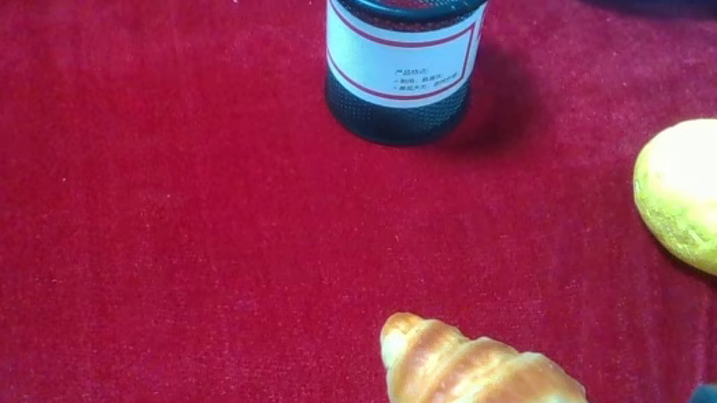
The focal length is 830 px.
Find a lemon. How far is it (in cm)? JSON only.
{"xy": [686, 166], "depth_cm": 39.2}
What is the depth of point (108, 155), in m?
0.459
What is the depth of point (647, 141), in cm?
45.5
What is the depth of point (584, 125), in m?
0.462
